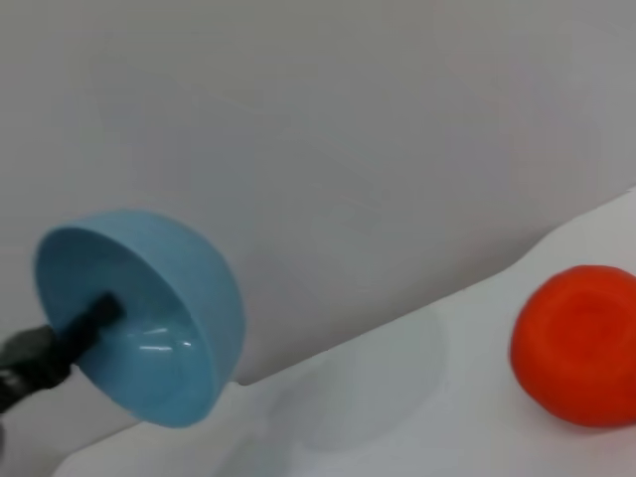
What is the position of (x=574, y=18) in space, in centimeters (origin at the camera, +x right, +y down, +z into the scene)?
(14.7, -13.0, 35.8)

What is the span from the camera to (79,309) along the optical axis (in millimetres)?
382

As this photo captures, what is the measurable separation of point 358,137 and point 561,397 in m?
0.230

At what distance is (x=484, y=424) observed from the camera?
35.6 cm

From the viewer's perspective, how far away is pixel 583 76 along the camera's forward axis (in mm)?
376

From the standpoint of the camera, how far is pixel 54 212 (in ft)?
1.893

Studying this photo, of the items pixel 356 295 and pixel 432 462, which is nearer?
pixel 432 462

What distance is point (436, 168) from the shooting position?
1.446 feet

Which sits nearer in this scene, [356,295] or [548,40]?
[548,40]

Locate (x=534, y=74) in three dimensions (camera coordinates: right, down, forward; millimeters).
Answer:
(132, -105, 383)

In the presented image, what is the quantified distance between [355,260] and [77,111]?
258 millimetres

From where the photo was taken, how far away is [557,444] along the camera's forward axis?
0.312 meters

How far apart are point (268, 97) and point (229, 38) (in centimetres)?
4.9

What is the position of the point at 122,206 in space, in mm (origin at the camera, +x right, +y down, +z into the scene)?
(-180, -30, 540)

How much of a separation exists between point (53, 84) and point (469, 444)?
0.407 m

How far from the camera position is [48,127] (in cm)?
51.4

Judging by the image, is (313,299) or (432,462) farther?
(313,299)

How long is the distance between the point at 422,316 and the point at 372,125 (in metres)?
0.159

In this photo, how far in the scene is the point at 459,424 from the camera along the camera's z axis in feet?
1.216

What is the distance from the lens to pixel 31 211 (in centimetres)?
58.5

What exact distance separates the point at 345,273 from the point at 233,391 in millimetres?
206
